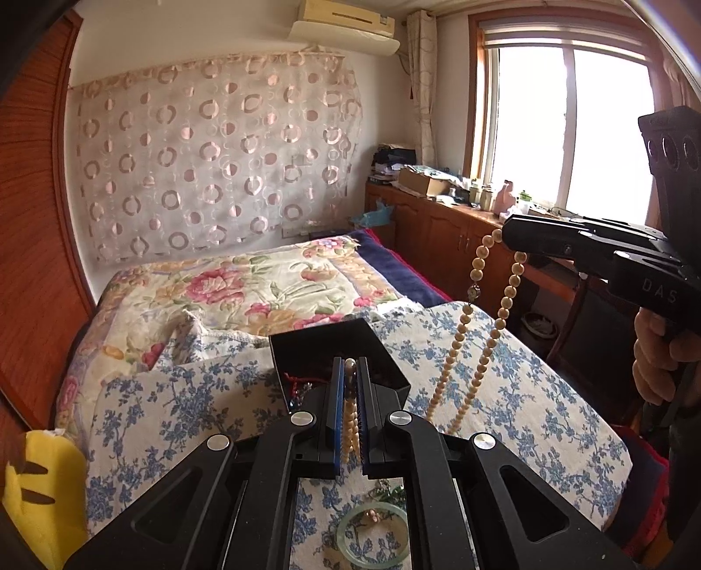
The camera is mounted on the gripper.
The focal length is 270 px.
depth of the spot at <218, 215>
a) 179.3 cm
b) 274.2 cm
a
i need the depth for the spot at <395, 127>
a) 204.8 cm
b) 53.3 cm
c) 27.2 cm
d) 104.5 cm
a
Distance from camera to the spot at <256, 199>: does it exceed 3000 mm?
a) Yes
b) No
b
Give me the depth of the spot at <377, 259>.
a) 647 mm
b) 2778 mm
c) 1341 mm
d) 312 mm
c
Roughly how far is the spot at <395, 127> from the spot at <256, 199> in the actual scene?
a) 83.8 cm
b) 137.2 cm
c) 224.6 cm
b
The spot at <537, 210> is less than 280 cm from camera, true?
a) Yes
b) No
a
